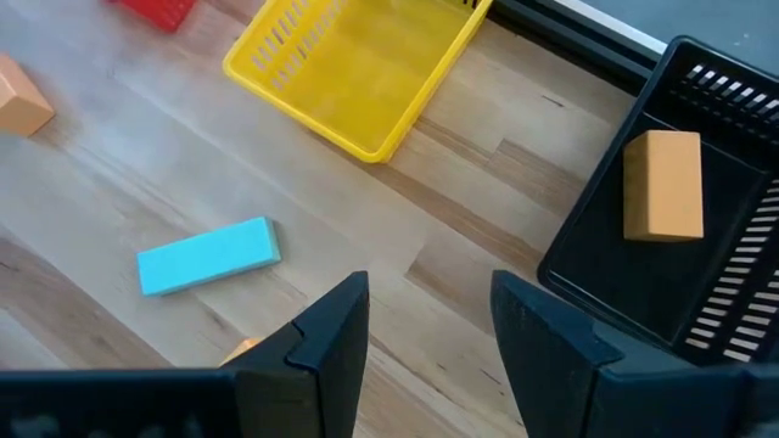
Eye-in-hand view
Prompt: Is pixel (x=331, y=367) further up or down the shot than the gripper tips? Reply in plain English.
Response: Pixel (x=331, y=367) is further down in the shot.

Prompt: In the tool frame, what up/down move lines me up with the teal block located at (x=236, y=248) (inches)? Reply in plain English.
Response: The gripper's vertical error to the teal block located at (x=236, y=248), expressed in its own frame, is 2.0 inches down.

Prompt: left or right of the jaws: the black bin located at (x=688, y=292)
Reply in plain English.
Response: To reach the black bin located at (x=688, y=292), the hand has to go right.

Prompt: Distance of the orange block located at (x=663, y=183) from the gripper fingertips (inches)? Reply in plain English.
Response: Measured at the fingertips, my distance to the orange block located at (x=663, y=183) is 7.1 inches.

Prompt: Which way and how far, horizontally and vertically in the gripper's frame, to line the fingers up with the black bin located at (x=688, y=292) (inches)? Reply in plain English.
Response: To center the black bin located at (x=688, y=292) on the tool axis, the gripper moves 6.6 inches right and 2.7 inches down.

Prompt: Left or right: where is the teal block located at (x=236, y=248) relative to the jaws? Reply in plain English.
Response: Relative to the end effector, the teal block located at (x=236, y=248) falls on the left.

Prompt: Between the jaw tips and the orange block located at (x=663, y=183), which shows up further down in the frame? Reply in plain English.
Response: The jaw tips are further down in the frame.

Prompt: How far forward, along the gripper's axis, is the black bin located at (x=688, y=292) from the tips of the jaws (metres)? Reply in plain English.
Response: In the pointing direction, the distance still to close between the jaws and the black bin located at (x=688, y=292) is 0.112 metres.

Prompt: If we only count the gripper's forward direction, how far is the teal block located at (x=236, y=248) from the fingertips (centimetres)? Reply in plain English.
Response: Only counting the approach direction, the teal block located at (x=236, y=248) is forward of the fingertip plane by 13.3 centimetres.

